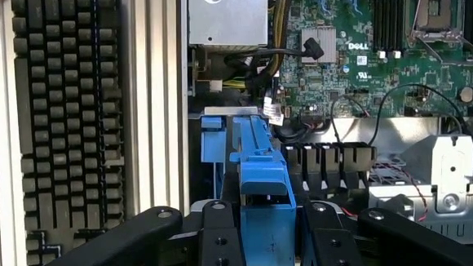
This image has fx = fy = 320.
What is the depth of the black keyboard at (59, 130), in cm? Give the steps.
Actual span ≈ 12.0 cm
Endpoints: (19, 132), (121, 127)
Span in the image = √((121 − 19)² + (132 − 127)²) = 102 px
Depth = focal length × actual span / span in the image = 320 × 12.0 / 102 = 37.6 cm
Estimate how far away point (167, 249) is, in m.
0.095
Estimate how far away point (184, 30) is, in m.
0.248
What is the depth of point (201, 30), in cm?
25.3
